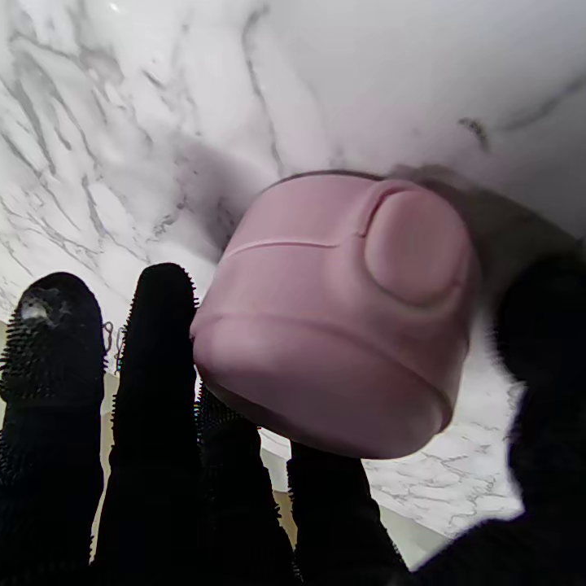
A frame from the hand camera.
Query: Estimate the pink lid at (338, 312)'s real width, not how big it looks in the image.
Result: Maybe 49 millimeters.
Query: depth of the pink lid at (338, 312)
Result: 79 millimeters from the camera.
